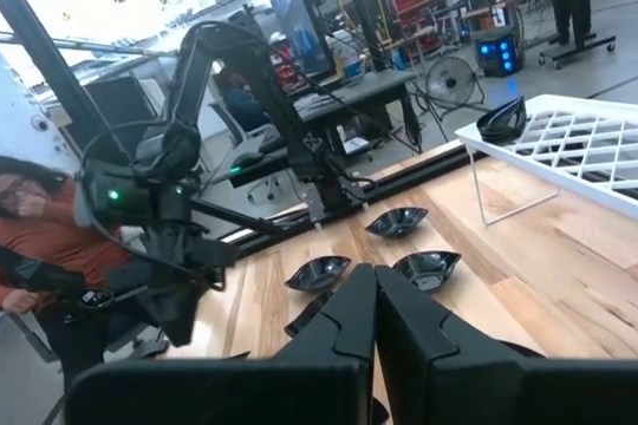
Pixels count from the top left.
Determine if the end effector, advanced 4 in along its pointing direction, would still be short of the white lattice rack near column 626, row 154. yes
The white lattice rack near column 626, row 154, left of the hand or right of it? right
